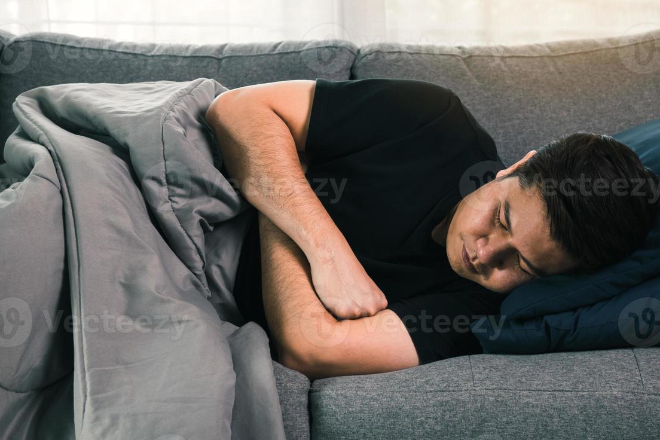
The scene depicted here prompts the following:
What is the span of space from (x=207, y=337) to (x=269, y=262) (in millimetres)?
324

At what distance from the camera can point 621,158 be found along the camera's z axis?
127 cm

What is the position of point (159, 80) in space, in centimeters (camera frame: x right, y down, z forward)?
(-44, -36, 179)

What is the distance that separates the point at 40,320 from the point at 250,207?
0.52 m

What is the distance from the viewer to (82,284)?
1042mm

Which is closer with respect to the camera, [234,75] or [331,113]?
[331,113]

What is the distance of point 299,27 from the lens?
8.06 feet

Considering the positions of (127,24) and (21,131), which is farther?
(127,24)

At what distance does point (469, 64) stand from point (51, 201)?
1132 mm

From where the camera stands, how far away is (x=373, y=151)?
1.46m

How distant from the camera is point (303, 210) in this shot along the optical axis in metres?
1.34

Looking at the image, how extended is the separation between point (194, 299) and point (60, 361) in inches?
9.0

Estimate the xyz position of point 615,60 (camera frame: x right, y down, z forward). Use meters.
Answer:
(0.75, -0.42, 1.77)

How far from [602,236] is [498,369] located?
0.31m

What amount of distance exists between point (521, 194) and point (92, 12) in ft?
6.04

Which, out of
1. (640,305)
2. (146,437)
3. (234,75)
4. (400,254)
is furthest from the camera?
(234,75)

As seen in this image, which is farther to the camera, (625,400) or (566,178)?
(566,178)

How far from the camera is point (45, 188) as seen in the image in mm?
1100

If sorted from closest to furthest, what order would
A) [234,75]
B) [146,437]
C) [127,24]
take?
[146,437] → [234,75] → [127,24]

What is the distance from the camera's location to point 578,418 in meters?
1.07

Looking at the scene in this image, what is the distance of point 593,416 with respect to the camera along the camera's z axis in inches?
42.2

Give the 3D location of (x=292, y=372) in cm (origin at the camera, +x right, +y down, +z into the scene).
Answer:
(-6, 25, 116)

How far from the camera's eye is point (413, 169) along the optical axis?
1.47 metres
